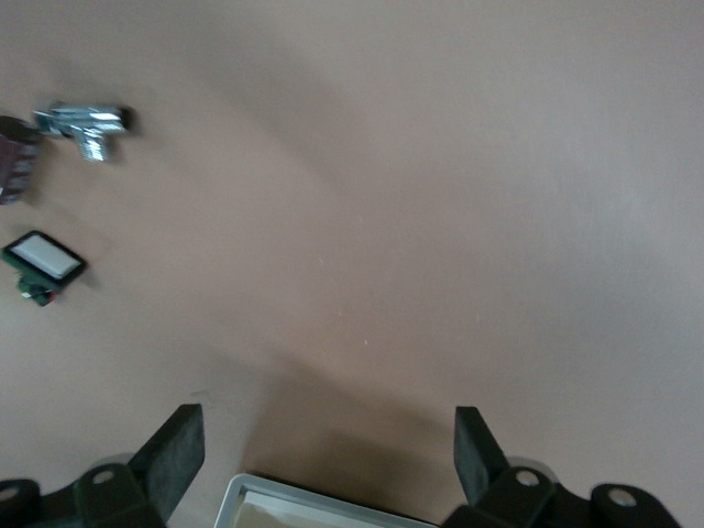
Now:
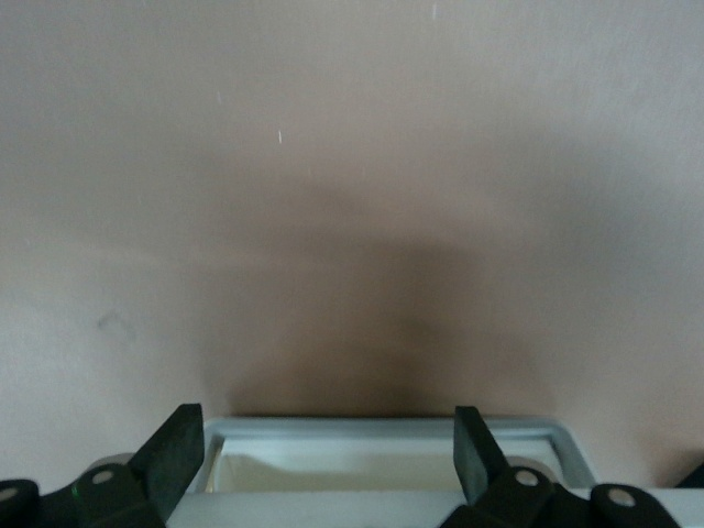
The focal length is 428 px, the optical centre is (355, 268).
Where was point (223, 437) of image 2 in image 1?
[247, 489]
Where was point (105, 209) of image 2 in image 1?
[238, 338]
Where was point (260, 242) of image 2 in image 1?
[328, 385]
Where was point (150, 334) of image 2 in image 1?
[225, 410]
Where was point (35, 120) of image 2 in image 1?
[223, 284]
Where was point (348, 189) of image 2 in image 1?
[396, 377]
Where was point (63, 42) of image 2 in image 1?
[264, 258]
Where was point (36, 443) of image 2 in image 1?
[98, 448]
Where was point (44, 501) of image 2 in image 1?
on the gripper
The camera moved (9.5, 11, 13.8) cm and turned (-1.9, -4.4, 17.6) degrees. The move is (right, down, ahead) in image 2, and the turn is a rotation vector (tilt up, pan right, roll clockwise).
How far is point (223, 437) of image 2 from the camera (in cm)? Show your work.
Match in image 1: (247, 489)
Lens distortion: small
With the camera's turn undone = (247, 489) rotated by (1.9, 4.4, -17.6) degrees = (350, 486)
Disparity in x = 350 - 223 = 127 px
Pixels from centre = 350 - 355 = -5 px
Depth = (focal length × move right - pixels from centre × move ahead) / disparity = (428 × 9.5 - (-5) × 13.8) / 127 = (4066 - (-69)) / 127 = 4135 / 127 = 32.6 cm
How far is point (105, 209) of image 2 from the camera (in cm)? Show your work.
Match in image 1: (238, 338)
Lens distortion: small
With the camera's turn undone = (238, 338) rotated by (1.9, 4.4, -17.6) degrees = (296, 349)
Disparity in x = 296 - 105 = 191 px
Pixels from centre = 296 - 355 = -59 px
Depth = (focal length × move right - pixels from centre × move ahead) / disparity = (428 × 9.5 - (-59) × 13.8) / 191 = (4066 - (-814.2)) / 191 = 4880.2 / 191 = 25.6 cm
